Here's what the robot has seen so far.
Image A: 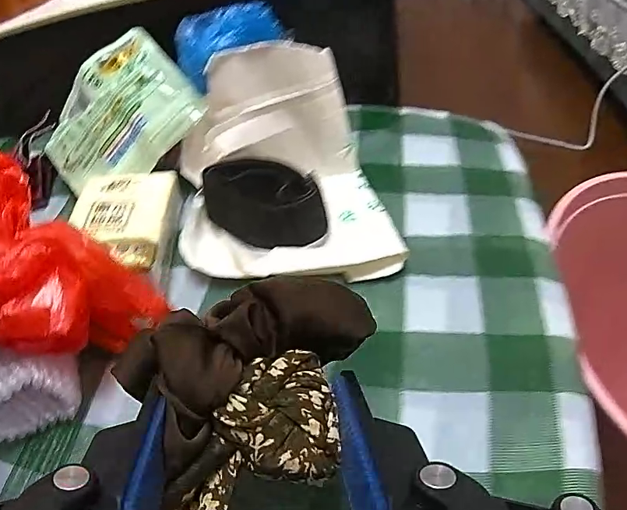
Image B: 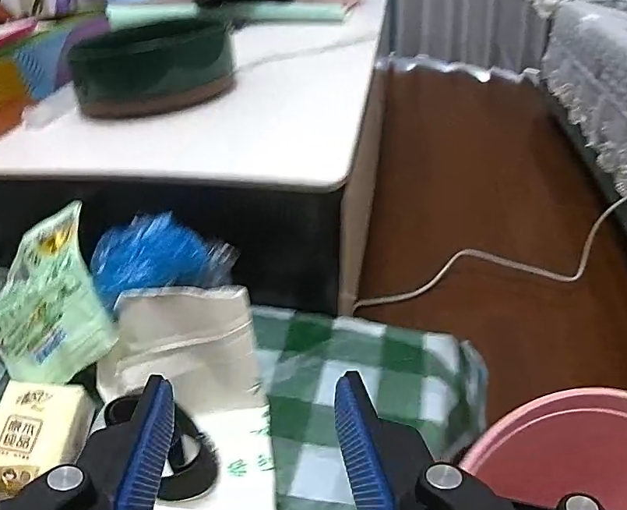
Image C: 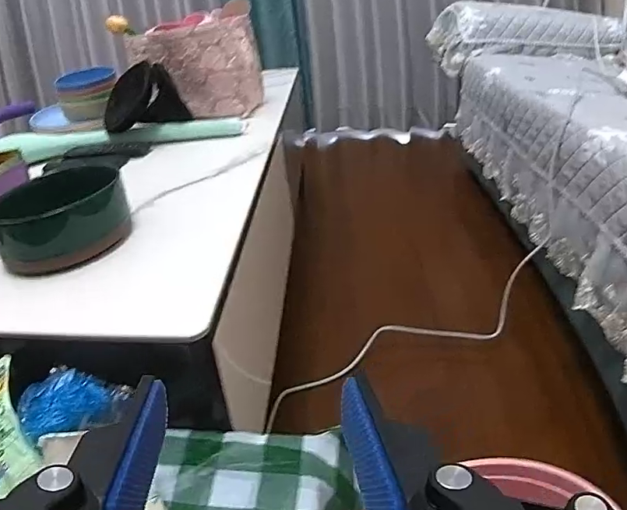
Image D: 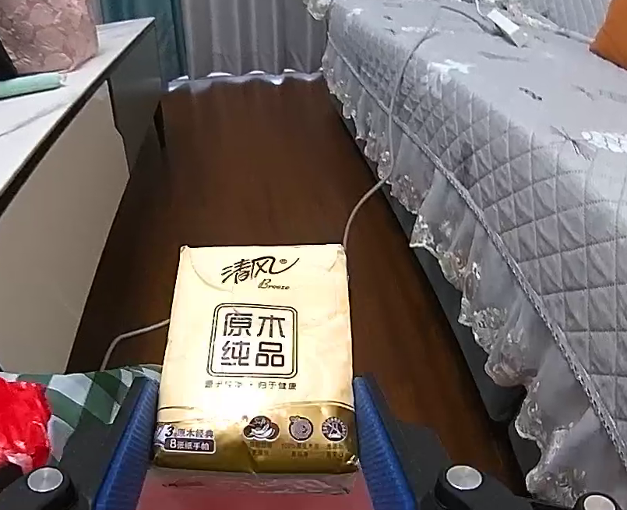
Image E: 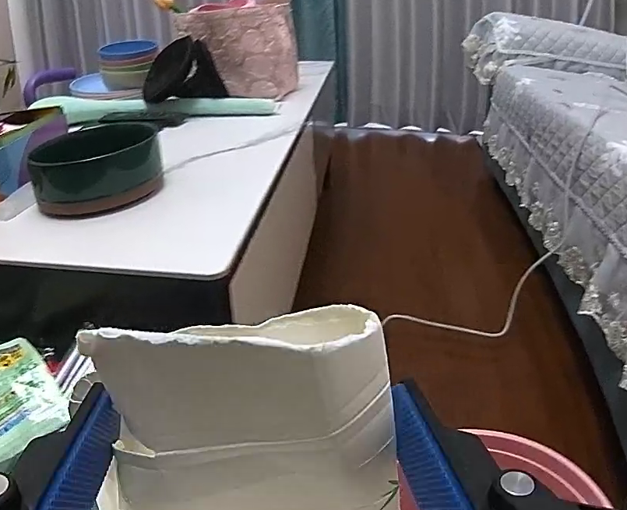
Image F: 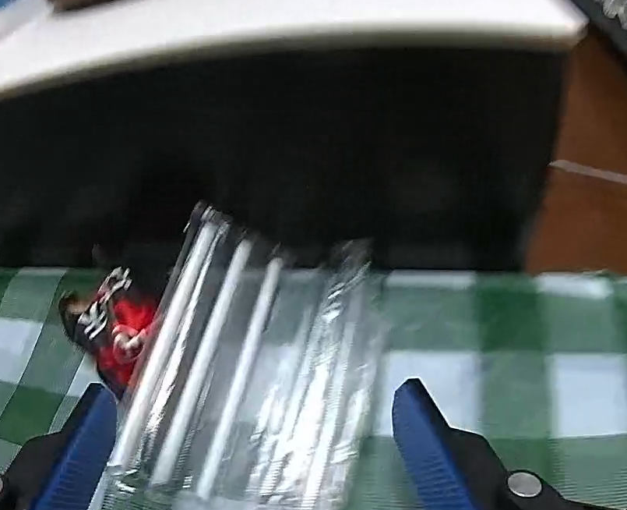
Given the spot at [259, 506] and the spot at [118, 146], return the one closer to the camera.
The spot at [259, 506]
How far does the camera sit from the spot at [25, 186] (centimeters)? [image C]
Approx. 43.9 cm
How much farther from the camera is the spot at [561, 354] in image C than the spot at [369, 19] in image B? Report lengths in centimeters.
15.2 cm
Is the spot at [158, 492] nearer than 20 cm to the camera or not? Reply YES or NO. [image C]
NO
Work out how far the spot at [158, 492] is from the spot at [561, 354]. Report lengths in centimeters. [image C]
Approx. 78.2 cm
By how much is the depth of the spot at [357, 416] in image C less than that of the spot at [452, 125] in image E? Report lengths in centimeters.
197.2 cm
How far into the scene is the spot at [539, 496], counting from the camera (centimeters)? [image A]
Approx. 13.4 cm
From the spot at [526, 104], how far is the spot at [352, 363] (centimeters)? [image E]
Approx. 122.6 cm
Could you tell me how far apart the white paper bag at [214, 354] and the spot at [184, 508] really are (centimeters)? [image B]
Approx. 8.0 cm
